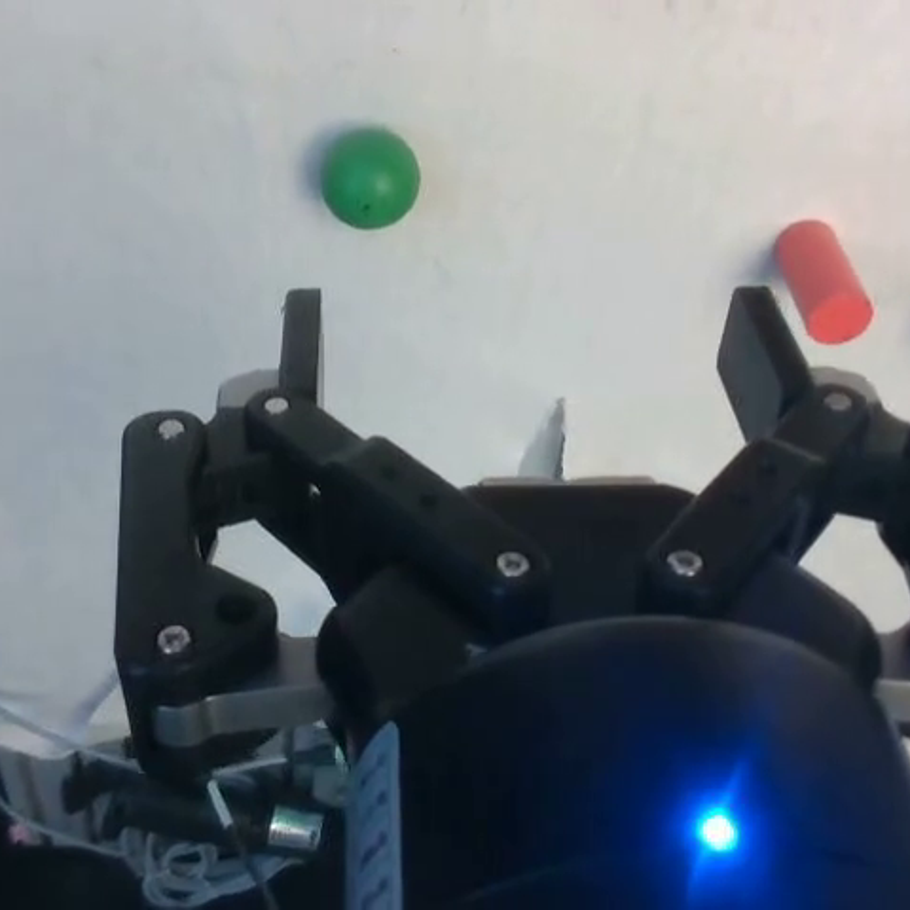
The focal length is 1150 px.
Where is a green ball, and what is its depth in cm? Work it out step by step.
Location: (370, 169)
Opposite edges: (370, 127), (370, 228)
Size in pixels = 228 − 127 = 101 px
Physical size ≈ 4.2 cm
Distance from the camera = focal length × physical size / size in pixels = 1150 × 4.2 / 101 = 47.8 cm
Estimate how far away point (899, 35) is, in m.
0.48
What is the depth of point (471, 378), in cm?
61.6
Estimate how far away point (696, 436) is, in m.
0.64
